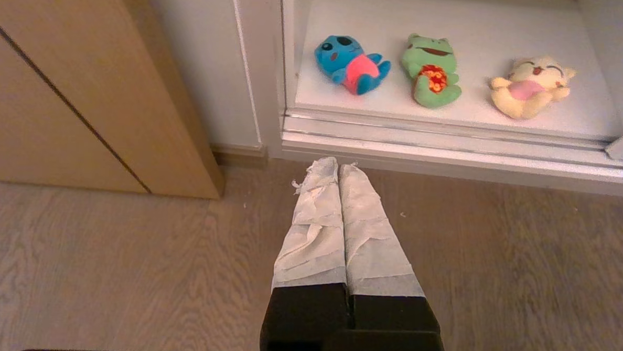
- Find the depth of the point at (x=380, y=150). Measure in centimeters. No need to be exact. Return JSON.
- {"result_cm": 80}
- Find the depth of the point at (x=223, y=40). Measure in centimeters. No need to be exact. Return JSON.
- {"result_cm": 51}
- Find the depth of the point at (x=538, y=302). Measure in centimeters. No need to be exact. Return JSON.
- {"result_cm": 72}
